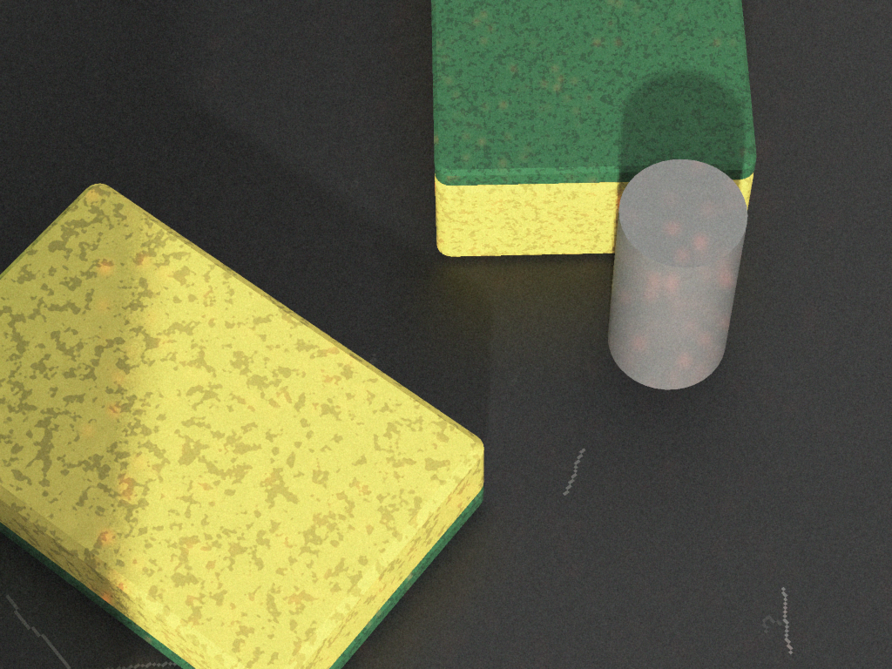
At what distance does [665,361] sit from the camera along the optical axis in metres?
0.557

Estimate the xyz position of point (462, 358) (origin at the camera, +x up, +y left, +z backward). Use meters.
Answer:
(-0.005, -0.004, -0.573)

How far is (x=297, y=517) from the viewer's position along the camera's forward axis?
524mm

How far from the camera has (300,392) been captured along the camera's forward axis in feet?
1.769

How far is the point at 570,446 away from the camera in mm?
561

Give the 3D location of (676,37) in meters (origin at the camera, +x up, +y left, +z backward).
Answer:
(0.068, -0.053, -0.571)

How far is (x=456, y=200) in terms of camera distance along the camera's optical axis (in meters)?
0.563

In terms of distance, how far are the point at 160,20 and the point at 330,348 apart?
0.121 meters

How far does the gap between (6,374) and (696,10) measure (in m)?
0.177

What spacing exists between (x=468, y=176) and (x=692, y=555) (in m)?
0.097

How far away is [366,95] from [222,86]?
0.035 metres

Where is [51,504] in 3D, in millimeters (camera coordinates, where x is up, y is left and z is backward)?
(-36, 83, -527)

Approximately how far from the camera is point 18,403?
21.21 inches

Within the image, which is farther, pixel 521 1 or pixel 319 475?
pixel 521 1

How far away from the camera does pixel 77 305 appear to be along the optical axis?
551mm

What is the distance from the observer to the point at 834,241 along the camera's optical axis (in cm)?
58.7

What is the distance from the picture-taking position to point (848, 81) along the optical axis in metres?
0.610

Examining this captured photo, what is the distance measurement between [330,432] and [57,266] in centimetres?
7.5

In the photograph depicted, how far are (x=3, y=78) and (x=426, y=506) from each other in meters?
0.168

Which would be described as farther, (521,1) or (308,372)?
(521,1)
